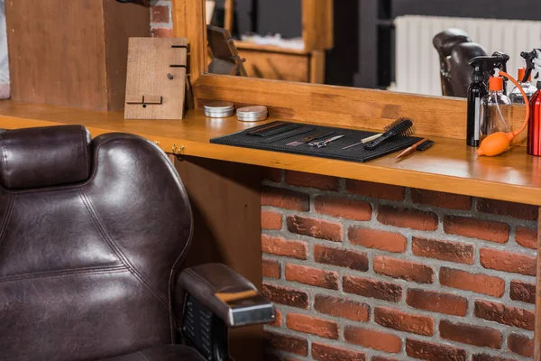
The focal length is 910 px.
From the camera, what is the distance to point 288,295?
3.25m

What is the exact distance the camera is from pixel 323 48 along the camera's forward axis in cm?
290

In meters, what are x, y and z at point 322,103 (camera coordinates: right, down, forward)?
(0.17, -0.25, 2.93)

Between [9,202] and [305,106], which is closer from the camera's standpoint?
[9,202]

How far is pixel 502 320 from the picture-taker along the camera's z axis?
2811mm

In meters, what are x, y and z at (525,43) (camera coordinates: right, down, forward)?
(0.72, -0.39, 2.57)

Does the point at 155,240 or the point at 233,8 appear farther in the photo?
the point at 233,8

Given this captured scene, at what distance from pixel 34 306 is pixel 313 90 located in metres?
1.16

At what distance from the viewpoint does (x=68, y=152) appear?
2.29m

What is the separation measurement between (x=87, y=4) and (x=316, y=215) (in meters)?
1.07

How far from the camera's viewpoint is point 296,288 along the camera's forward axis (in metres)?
3.23

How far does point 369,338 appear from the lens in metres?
3.11

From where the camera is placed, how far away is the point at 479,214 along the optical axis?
9.05 ft

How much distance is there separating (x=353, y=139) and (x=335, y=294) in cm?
69

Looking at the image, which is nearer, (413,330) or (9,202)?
(9,202)

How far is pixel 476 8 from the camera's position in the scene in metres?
2.61

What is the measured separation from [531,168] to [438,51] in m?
0.55

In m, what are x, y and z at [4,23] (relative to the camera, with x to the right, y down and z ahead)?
(-0.99, -0.59, 3.39)

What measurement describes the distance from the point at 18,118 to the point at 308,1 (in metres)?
1.05

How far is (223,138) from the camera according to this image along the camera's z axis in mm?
2674

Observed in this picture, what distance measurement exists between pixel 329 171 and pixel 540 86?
0.61 metres
